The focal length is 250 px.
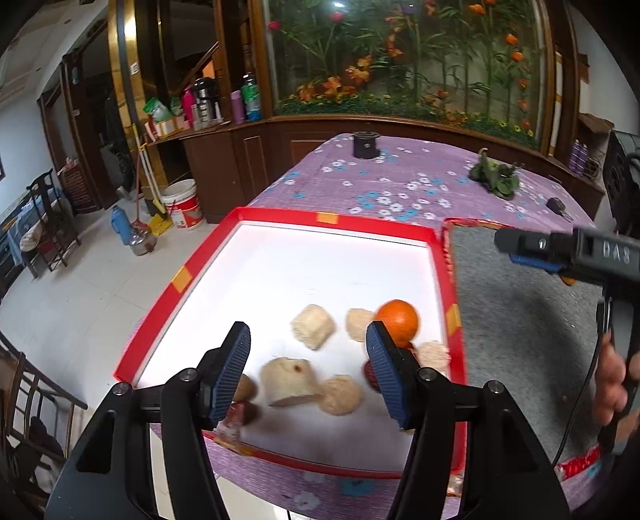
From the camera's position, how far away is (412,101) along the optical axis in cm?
110.2

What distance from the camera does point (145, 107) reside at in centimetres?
127.4

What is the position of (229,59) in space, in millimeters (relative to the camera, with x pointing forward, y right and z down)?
(1111, -500, -1285)

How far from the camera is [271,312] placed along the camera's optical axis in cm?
22.1

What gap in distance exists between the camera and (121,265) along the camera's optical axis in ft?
5.096

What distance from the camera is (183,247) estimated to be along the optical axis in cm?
164.0

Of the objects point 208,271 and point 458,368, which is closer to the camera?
point 458,368

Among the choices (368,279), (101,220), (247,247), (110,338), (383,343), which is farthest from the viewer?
(101,220)

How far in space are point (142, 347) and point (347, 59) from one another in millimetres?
1529

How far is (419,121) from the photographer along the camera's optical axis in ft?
3.659

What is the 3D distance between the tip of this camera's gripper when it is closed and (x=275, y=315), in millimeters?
94

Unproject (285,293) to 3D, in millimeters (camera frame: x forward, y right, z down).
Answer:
(238, -22, 30)

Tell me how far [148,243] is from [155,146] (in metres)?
0.794

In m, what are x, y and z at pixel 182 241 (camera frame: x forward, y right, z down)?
(1.687, -0.946, -0.158)

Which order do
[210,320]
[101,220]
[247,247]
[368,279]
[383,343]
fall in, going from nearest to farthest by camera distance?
1. [383,343]
2. [210,320]
3. [368,279]
4. [247,247]
5. [101,220]

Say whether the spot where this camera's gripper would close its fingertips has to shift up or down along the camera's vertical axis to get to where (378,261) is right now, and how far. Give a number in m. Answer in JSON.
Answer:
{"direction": "up", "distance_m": 0.037}

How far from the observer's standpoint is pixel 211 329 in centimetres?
20.8

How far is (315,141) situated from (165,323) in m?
1.399

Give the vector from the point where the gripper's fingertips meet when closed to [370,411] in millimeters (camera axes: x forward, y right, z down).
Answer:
(15, 44, 69)

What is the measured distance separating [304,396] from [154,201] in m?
2.235

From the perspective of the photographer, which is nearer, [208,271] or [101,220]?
[208,271]

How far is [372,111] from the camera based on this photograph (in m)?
1.200

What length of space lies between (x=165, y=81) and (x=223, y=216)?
1353mm

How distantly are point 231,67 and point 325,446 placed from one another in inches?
70.05

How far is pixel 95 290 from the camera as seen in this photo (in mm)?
1359

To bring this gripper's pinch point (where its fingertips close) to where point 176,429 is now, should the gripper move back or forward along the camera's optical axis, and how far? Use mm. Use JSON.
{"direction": "back", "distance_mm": 82}

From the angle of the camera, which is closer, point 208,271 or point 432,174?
point 208,271
